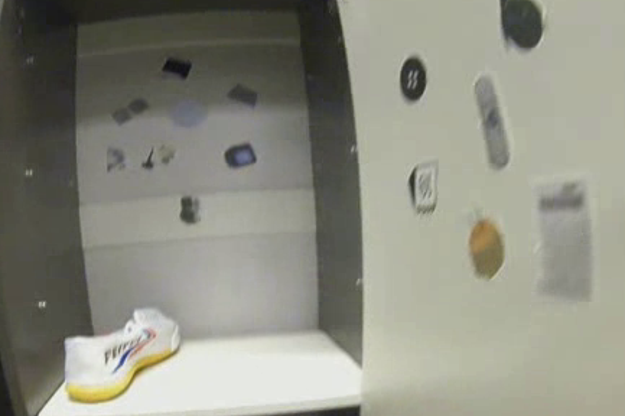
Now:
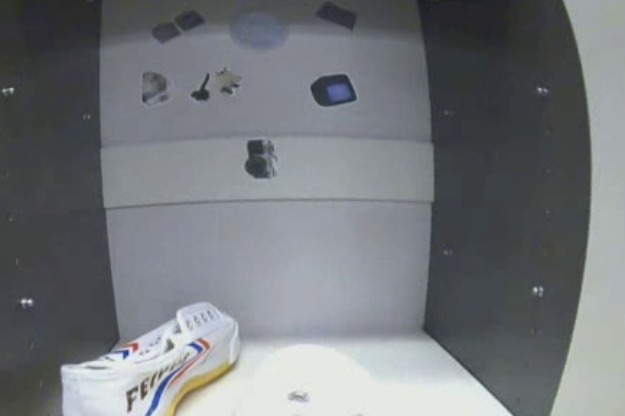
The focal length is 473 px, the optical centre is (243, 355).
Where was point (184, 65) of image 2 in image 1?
[135, 142]
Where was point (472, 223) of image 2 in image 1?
[333, 244]
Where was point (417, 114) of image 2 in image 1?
[302, 168]
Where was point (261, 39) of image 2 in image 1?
[189, 119]
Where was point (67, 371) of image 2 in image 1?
[69, 342]
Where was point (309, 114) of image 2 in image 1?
[223, 175]
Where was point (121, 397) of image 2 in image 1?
[102, 355]
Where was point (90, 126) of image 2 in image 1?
[72, 190]
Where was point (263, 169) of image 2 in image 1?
[192, 218]
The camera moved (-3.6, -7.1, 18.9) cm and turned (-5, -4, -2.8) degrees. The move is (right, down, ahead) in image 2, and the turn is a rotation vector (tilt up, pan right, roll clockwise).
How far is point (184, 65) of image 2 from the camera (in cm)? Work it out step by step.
Same point in image 1: (135, 142)
Lens distortion: too large to triangulate
Estimated depth ≈ 38.1 cm
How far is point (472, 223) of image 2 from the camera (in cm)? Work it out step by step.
Same point in image 1: (333, 244)
Lens distortion: too large to triangulate
Estimated depth ≈ 35.6 cm
